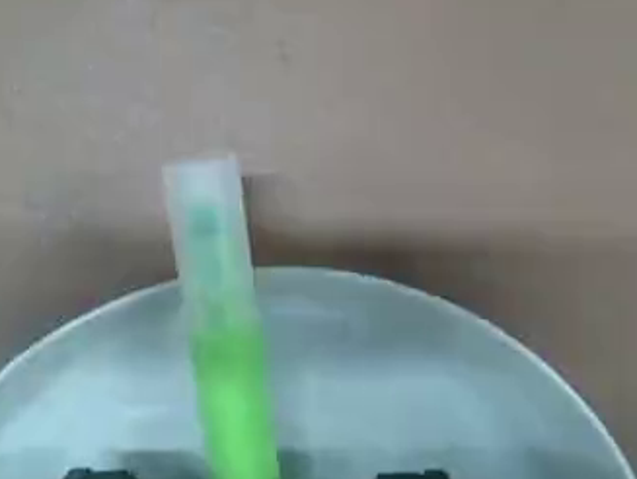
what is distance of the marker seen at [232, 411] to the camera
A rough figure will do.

0.16 meters.

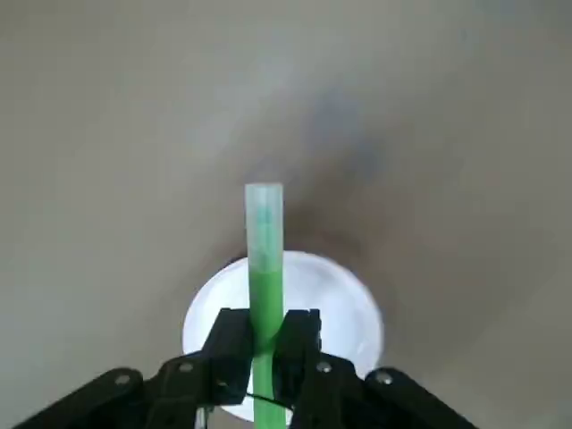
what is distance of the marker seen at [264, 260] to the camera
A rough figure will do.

0.12 meters.

